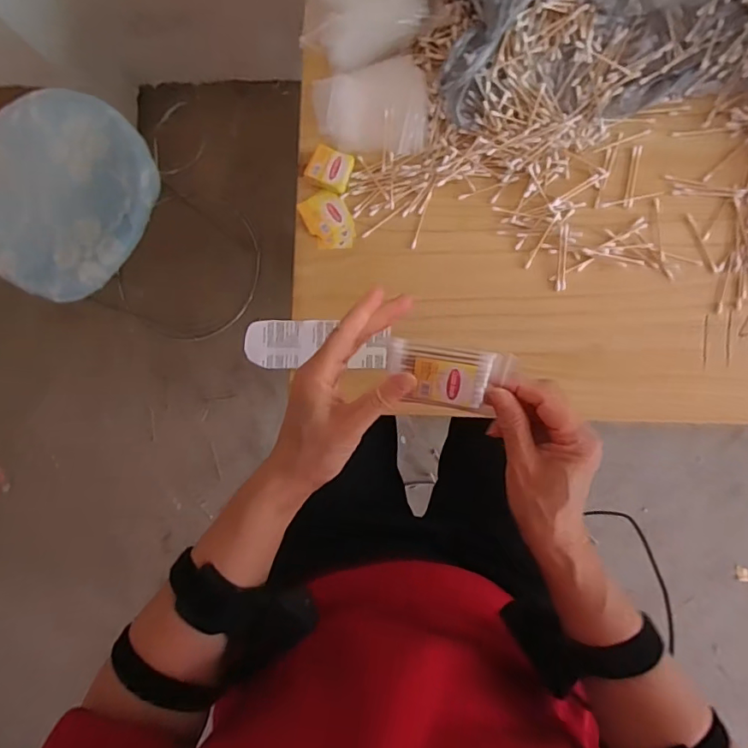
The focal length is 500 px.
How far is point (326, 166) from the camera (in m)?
0.575
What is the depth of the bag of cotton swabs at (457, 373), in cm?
36.3
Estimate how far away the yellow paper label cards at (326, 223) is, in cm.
59.8
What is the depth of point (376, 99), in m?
0.571
